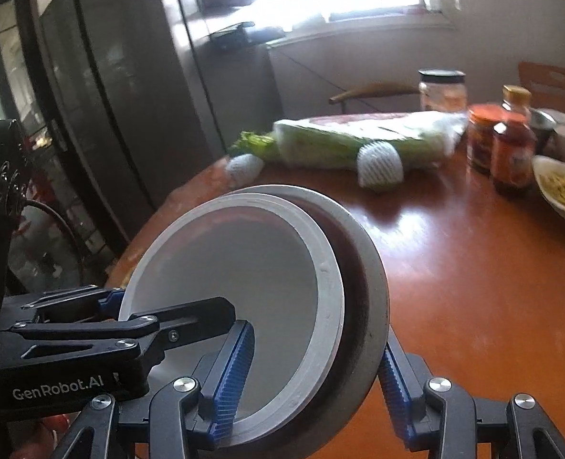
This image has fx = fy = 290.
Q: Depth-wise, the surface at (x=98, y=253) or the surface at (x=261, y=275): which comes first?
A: surface at (x=261, y=275)
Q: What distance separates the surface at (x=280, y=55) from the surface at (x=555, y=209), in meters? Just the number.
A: 1.38
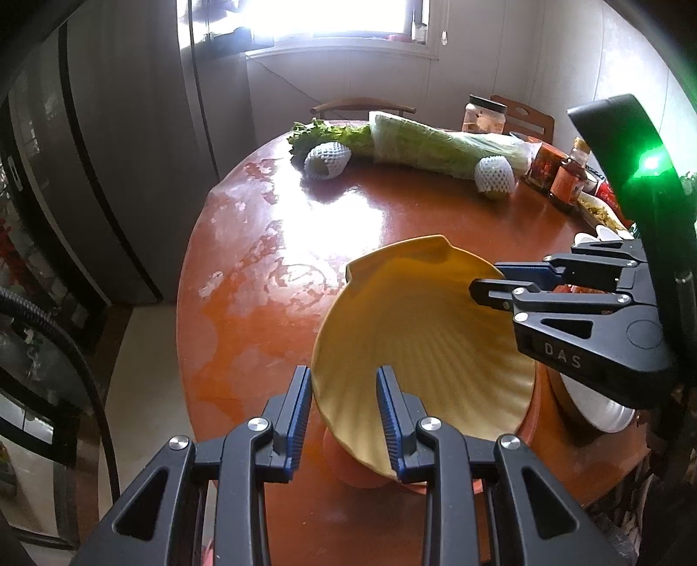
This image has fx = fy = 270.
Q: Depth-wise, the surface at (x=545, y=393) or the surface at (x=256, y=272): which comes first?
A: surface at (x=545, y=393)
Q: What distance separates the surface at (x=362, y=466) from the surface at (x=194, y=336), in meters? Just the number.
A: 0.16
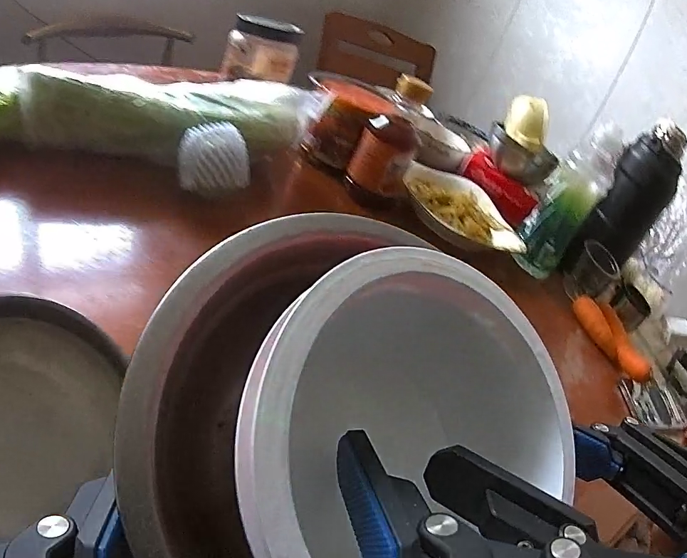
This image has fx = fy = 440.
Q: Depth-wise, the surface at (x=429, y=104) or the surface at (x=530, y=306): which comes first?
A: surface at (x=530, y=306)
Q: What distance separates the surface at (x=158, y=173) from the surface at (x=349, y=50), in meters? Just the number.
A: 1.10
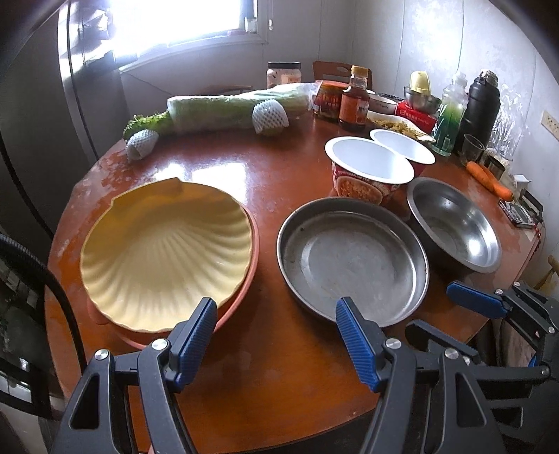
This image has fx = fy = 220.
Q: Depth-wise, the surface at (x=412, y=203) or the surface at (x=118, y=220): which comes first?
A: surface at (x=118, y=220)
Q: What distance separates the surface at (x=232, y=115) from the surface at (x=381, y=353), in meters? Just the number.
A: 0.42
